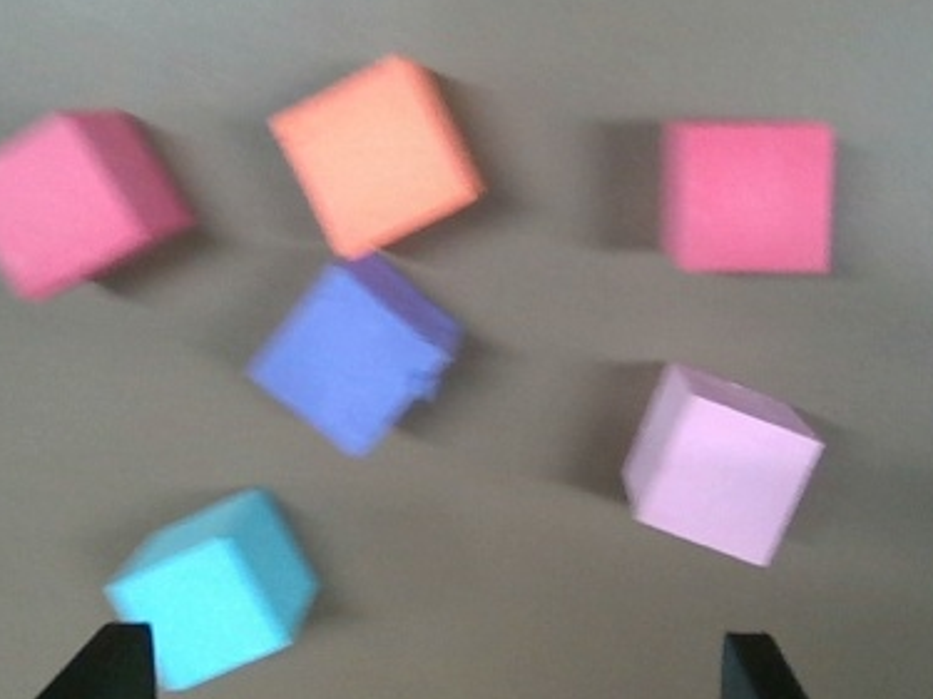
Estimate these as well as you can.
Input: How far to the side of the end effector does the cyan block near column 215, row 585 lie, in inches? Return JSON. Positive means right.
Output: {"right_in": -4.6}
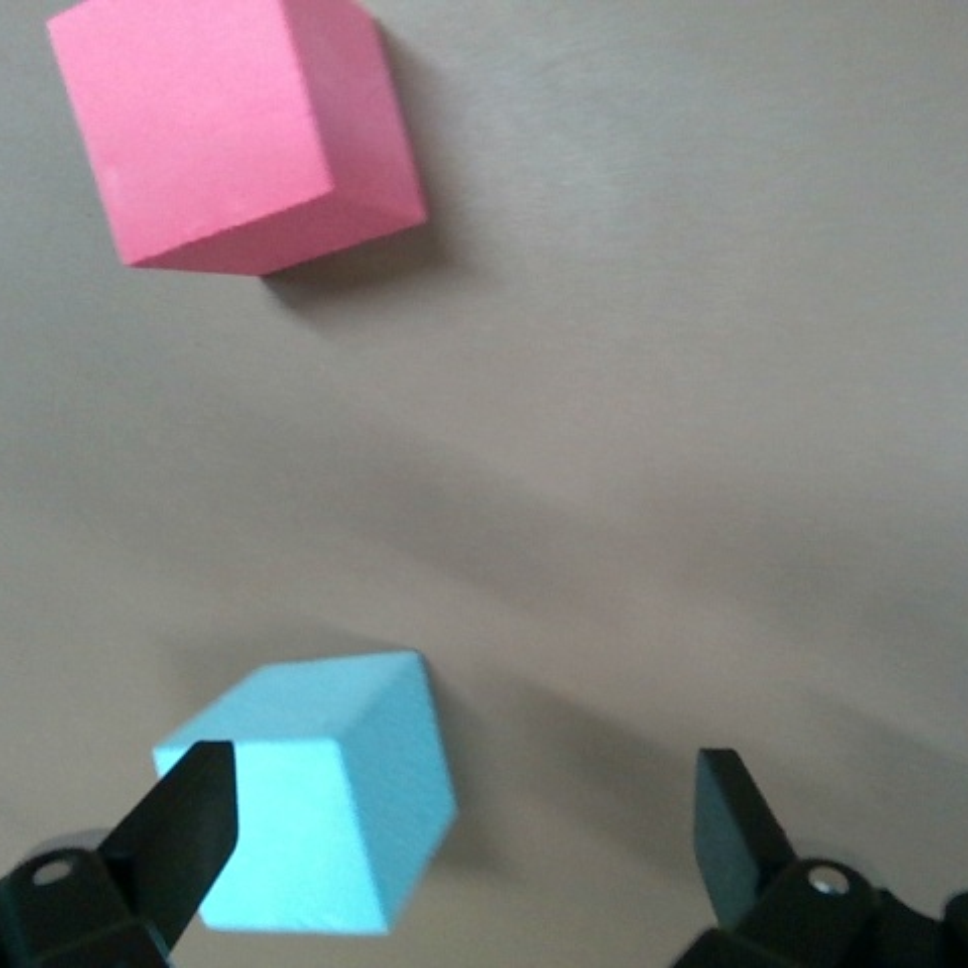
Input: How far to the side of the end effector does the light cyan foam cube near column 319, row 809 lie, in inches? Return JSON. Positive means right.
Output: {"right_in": -1.7}
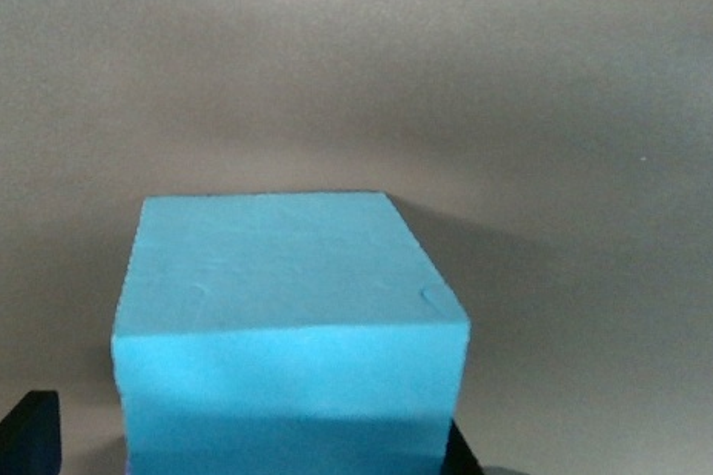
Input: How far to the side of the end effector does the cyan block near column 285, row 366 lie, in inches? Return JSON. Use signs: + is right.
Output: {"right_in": 0.5}
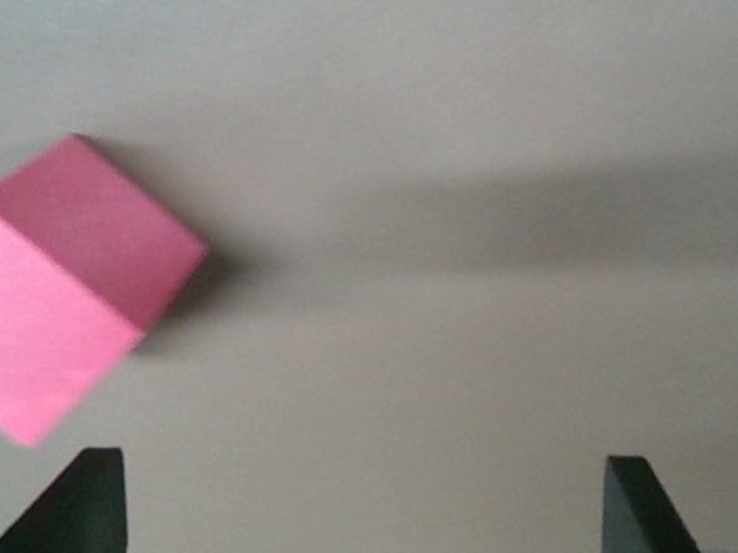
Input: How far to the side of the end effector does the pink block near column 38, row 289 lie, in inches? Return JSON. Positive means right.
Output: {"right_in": -3.8}
